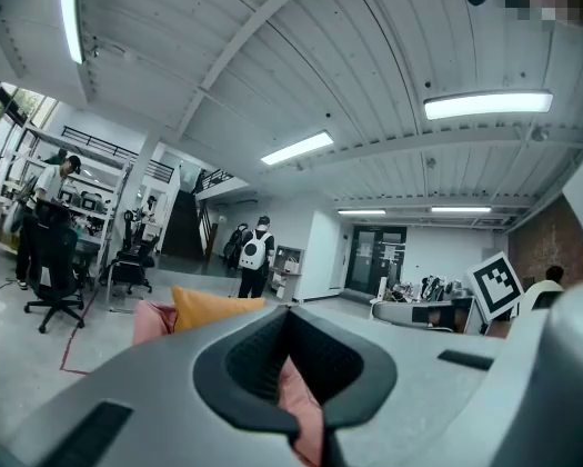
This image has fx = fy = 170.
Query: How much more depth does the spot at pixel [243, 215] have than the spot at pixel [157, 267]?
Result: My estimate is 3.18 meters.
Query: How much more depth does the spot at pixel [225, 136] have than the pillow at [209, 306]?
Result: My estimate is 2.02 meters.
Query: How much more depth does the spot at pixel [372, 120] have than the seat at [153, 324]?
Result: My estimate is 1.25 meters.
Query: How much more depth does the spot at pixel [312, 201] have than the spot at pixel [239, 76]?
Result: My estimate is 2.87 meters.
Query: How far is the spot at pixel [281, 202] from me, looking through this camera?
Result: Somewhere near 4.90 meters.
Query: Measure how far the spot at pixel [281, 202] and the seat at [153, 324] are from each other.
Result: The distance is about 4.63 meters.
